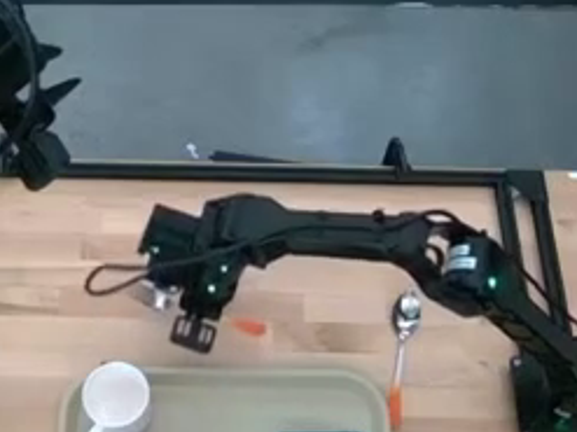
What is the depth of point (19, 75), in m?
0.563
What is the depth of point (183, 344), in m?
0.950
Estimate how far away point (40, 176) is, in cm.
62.1
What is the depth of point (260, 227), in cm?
81.1
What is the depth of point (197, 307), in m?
0.982
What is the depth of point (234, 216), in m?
0.824
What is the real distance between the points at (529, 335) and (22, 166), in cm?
58.5
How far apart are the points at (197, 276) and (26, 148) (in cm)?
35.6
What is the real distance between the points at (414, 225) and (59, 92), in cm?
37.2
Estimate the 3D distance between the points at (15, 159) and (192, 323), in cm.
37.8
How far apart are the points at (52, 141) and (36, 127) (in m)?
0.022
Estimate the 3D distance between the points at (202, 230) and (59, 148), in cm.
27.0
